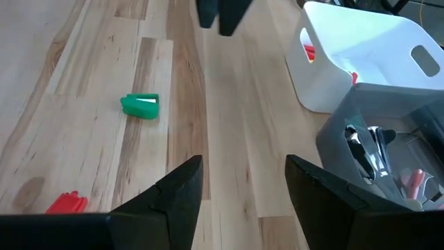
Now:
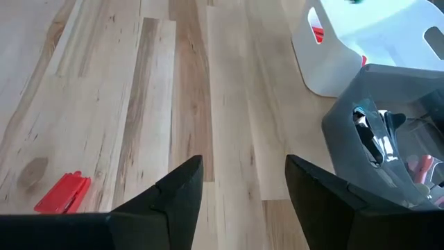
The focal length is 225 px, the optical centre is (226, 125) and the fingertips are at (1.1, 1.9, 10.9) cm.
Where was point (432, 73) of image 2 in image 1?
[419, 90]
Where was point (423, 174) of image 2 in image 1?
[415, 189]
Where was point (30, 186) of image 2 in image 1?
[26, 206]
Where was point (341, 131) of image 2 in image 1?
[334, 147]
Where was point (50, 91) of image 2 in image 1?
[49, 110]
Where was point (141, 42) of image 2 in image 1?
[139, 61]
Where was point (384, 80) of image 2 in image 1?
[374, 98]
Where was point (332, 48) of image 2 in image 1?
[323, 66]
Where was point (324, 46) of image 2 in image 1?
[315, 64]
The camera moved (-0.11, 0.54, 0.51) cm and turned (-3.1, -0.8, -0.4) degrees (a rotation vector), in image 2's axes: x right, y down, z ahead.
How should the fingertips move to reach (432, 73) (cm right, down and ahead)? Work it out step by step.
In image 1: (419, 90)
Lens distortion: small
With the camera's turn undone = (419, 90) rotated by (3.1, 0.8, 0.4) degrees = (427, 78)
Disparity in x = 427 - 432 = -5 px, too small to triangulate
Depth by eye ≈ 24.0 cm
Right of the camera ≈ 22.3 cm
Down from the camera ≈ -5.6 cm
Offset = (right, down, depth) - fingertips = (22.3, -5.6, 24.0) - (1.1, 1.9, 10.9) = (21.2, -7.5, 13.1) cm
Would closing now pinch that exact spot? no
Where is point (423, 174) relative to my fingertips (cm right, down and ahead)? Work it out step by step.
In image 1: (415, 189)
Lens distortion: small
With the camera's turn undone = (415, 189) rotated by (3.1, 0.8, 0.4) degrees = (417, 178)
Disparity in x = 417 - 423 = -6 px, too small to triangulate
Depth by eye ≈ 23.7 cm
Right of the camera ≈ 21.0 cm
Down from the camera ≈ 5.2 cm
Offset = (right, down, depth) - fingertips = (21.0, 5.2, 23.7) - (1.1, 1.9, 10.9) = (19.9, 3.3, 12.8) cm
Would closing now pinch that exact spot? no
